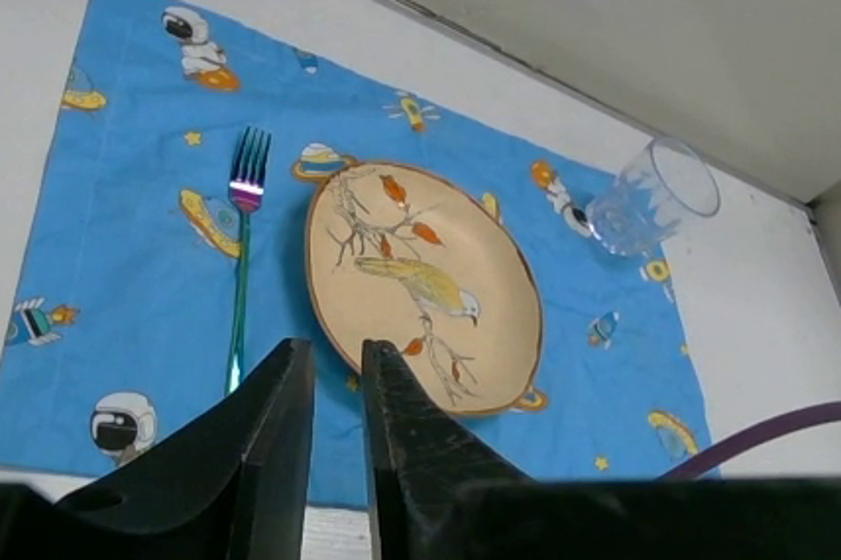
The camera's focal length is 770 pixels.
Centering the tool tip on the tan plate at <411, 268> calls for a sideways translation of 1.6 inches right.
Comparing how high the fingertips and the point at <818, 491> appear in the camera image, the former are higher.
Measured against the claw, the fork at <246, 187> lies left.
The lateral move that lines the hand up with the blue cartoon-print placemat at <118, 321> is 5.1 inches left.
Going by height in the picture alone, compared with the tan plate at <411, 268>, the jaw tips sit lower.
